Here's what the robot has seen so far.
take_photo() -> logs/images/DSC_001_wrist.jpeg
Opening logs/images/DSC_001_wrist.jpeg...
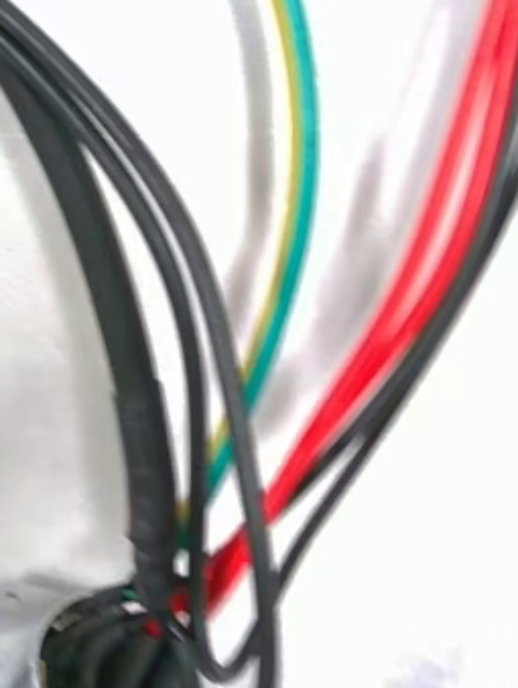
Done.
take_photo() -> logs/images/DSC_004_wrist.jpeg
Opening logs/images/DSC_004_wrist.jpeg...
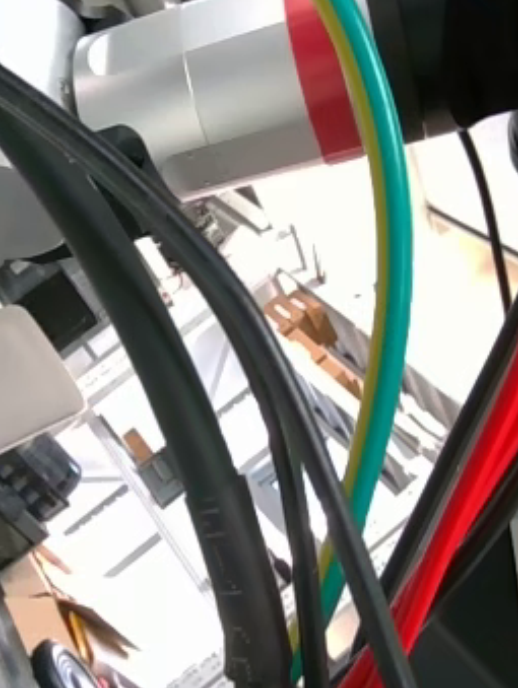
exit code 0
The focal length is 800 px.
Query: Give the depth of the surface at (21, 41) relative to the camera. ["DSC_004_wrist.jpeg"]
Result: 36 centimeters
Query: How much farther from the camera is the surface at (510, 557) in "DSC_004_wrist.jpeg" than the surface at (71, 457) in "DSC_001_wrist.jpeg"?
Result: 7 centimeters
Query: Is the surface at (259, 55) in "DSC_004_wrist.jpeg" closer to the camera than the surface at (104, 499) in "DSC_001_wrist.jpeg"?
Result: No
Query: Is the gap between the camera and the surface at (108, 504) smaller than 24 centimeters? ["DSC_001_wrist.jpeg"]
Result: Yes
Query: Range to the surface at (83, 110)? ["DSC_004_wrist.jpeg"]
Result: 36 centimeters
